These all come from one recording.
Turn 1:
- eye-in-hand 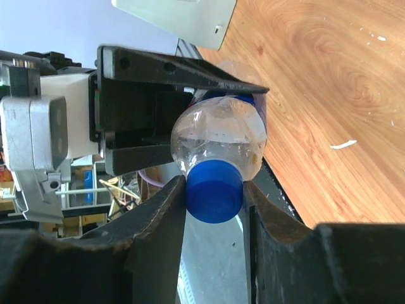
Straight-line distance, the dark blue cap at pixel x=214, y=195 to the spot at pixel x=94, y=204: 4.65 m.
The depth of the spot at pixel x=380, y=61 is 0.24 m.
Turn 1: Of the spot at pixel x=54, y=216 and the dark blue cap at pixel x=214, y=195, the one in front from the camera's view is the dark blue cap at pixel x=214, y=195.
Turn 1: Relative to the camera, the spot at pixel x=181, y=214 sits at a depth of 0.13 m.
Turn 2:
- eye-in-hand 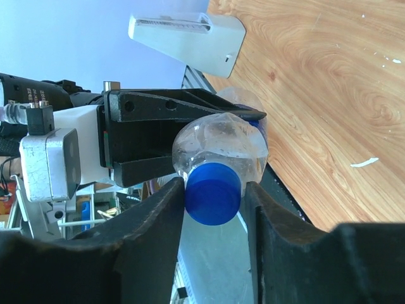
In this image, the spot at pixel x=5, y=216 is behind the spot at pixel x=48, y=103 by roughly 4.01 m.
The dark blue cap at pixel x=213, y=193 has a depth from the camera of 0.14 m.
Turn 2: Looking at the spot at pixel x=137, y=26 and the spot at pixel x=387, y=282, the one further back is the spot at pixel x=137, y=26.
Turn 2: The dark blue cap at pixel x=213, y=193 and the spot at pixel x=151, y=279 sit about 0.06 m from each other.
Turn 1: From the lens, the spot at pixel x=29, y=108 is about 0.15 m away.
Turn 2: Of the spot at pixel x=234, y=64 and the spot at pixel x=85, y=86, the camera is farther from the spot at pixel x=85, y=86.
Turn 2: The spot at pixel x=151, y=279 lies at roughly 0.09 m from the camera.
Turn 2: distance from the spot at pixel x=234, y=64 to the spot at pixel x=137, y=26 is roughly 0.19 m
